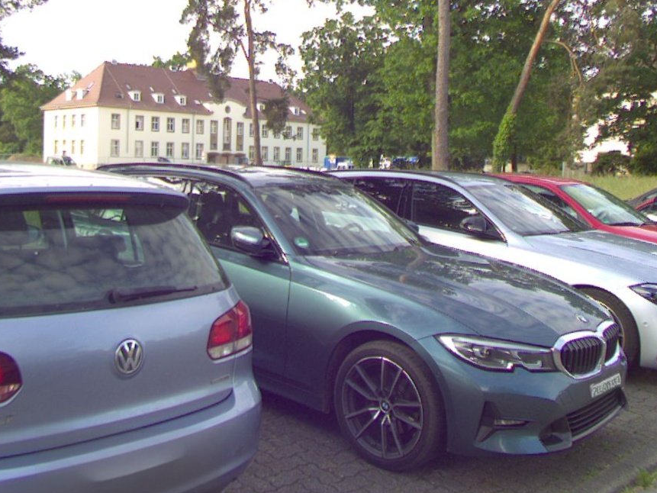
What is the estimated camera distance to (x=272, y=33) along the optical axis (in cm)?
6014

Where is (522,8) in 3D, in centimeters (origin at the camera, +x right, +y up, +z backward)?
(1396, 1669, -5573)

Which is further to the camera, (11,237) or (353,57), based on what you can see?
(353,57)

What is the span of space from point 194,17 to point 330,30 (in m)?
22.8

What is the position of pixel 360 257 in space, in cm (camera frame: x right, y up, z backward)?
(18, -6, -449)

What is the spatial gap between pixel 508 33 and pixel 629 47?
1297cm

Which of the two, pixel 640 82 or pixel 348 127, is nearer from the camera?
pixel 640 82

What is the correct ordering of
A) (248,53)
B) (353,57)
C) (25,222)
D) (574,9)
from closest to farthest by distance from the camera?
(25,222) → (574,9) → (248,53) → (353,57)

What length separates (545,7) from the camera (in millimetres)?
49801

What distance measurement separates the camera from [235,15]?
61.3 meters

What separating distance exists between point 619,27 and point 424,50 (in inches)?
466

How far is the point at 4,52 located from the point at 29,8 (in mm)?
3115

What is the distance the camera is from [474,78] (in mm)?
50212

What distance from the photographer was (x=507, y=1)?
5279cm

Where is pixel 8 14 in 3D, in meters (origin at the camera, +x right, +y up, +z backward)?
(-20.69, 14.40, -45.90)

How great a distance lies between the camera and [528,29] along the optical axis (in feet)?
176

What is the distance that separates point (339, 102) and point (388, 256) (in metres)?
74.9

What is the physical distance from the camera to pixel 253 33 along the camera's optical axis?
60894 millimetres

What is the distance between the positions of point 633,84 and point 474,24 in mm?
12432

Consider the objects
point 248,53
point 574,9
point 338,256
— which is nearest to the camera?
point 338,256

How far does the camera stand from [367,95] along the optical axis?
76927 mm

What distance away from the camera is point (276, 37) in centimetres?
6011

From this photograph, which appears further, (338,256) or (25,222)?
(338,256)
